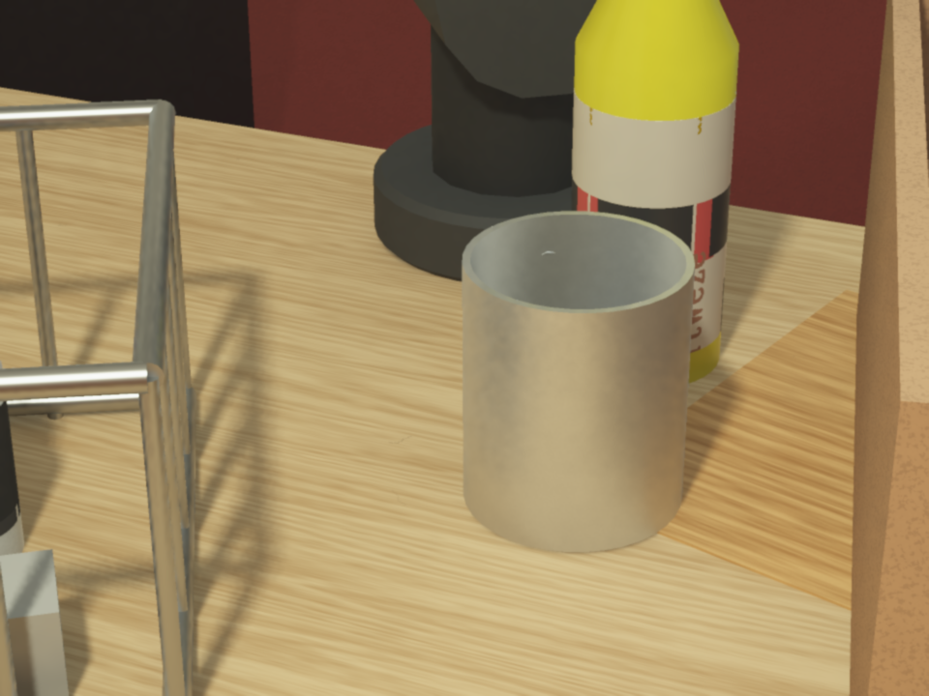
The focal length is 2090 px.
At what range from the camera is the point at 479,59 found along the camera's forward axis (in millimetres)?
927

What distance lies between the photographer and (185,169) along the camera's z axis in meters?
1.10

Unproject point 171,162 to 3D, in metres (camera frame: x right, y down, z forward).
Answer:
(-0.107, -0.068, 0.768)

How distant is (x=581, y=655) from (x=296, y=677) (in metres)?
0.10

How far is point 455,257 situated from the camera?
3.194 ft

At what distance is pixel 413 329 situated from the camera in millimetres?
942

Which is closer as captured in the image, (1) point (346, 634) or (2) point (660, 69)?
(1) point (346, 634)

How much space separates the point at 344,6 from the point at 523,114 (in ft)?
9.39

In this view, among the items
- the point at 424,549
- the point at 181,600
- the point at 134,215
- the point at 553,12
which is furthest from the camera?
the point at 134,215

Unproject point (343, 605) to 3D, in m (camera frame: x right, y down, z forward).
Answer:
(-0.044, 0.093, 0.755)

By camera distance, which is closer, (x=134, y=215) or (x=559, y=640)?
(x=559, y=640)

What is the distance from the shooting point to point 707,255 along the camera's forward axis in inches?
34.34

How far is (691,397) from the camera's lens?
2.908 feet

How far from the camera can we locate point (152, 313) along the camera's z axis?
656 mm

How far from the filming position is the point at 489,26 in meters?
0.92

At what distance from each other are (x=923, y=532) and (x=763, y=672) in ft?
0.57

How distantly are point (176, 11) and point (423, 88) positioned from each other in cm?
92.2
